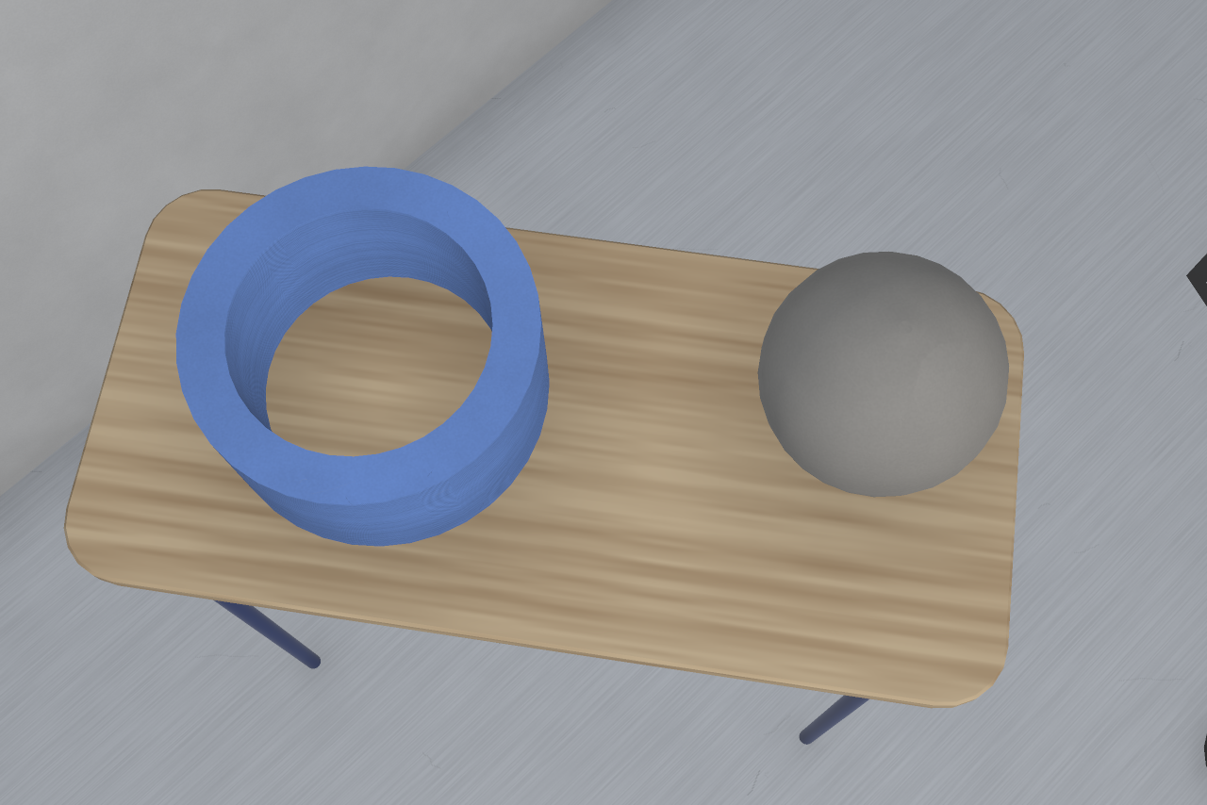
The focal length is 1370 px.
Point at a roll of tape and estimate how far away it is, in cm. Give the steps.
Position in the image: (326, 256)
Edges: (243, 211), (503, 492)
Size in pixels = sqrt((503 - 243)^2 + (492 - 211)^2) = 383 px
True size ≈ 11.2 cm
Depth = focal length * true size / size in pixels = 1370 * 11.2 / 383 = 40.1 cm
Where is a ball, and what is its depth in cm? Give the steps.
Position in the image: (884, 374)
Edges: (758, 374), (1008, 374)
Size in pixels = 1008 - 758 = 250 px
True size ≈ 6.8 cm
Depth = focal length * true size / size in pixels = 1370 * 6.8 / 250 = 37.3 cm
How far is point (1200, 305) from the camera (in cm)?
69.6
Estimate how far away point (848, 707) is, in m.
0.502
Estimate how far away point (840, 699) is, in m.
0.511
